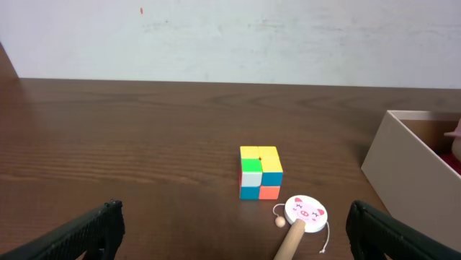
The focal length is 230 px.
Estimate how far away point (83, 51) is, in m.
0.576
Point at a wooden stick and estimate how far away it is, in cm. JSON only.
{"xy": [290, 243], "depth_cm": 24.5}
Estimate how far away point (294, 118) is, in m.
0.479
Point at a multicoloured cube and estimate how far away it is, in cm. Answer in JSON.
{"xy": [261, 172], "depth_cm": 27.9}
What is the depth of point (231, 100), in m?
0.539
